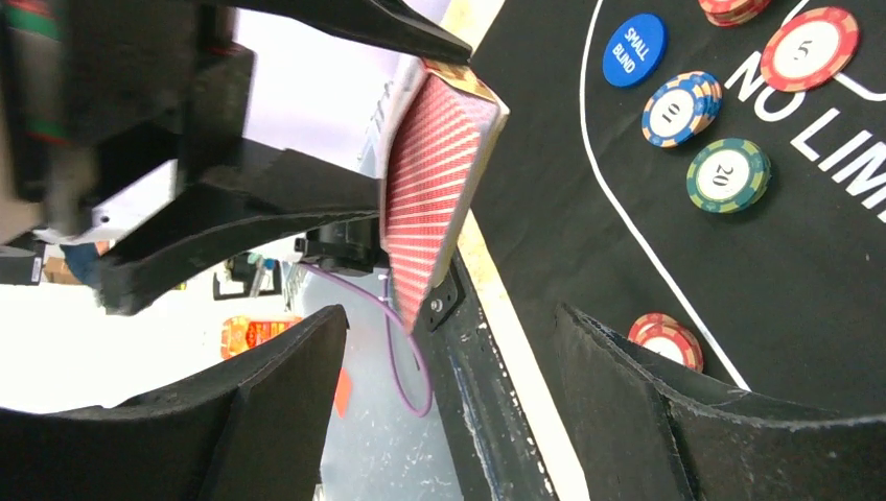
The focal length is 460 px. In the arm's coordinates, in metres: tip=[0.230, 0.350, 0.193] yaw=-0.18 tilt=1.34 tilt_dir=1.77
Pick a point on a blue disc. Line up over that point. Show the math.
Blue disc: pixel (637, 42)
Spot straight below the gripper: (733, 360)
Error right in the picture ≈ -0.012 m
Error up in the picture ≈ 0.212 m
Picture right, in the arm's axes = (cos(yaw), sin(yaw)) = (cos(-0.18), sin(-0.18)) = (0.984, -0.179)
Picture up, in the arm's axes = (-sin(yaw), cos(yaw)) = (0.179, 0.984)
Move = error right × picture right + error up × picture up = -0.012 × (0.984, -0.179) + 0.212 × (0.179, 0.984) = (0.026, 0.211) m
Target = tip + move = (0.230, 0.350) + (0.026, 0.211) = (0.256, 0.561) m
Length of the move = √(0.026² + 0.211²) = 0.213 m
Already lined up (within 0.02 m)? 0.213 ≥ 0.02, so no
